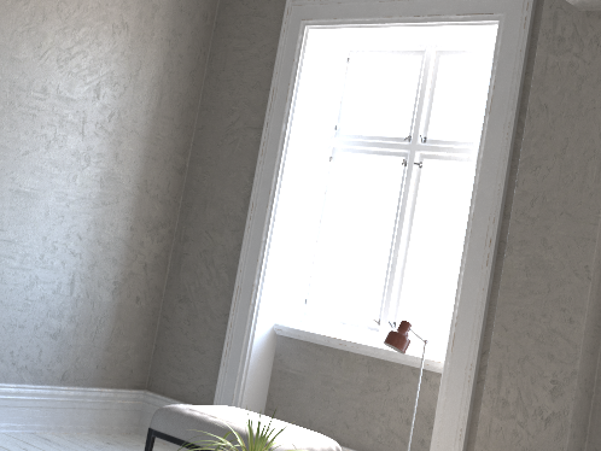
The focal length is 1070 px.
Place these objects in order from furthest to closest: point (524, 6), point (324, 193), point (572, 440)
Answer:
point (324, 193) > point (524, 6) > point (572, 440)

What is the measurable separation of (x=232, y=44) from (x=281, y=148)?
936mm

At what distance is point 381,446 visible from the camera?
622 centimetres

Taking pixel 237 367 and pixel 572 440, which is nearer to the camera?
pixel 572 440

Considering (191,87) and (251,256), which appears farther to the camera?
(191,87)

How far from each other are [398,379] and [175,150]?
2.17 m

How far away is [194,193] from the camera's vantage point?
716cm

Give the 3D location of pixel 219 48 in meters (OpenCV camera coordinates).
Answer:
(-0.56, -1.21, 7.23)

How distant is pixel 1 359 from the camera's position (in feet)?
20.6

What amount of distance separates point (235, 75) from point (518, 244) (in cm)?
252

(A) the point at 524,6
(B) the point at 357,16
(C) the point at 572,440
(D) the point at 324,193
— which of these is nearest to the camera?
(C) the point at 572,440

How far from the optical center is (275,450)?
200 inches

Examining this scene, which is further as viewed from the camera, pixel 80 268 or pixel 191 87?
pixel 191 87

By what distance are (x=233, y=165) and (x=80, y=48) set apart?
1.26m

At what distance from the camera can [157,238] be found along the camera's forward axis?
7.11 m

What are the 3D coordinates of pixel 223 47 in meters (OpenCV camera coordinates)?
(-0.52, -1.21, 7.20)

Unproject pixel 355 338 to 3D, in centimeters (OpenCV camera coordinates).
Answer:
(33, 68, 662)

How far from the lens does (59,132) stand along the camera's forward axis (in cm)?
640

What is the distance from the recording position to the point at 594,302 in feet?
17.0

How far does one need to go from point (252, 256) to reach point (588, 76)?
2.41 m

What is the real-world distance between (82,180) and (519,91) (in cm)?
269

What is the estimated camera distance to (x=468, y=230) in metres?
5.78

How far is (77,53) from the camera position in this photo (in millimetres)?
6429
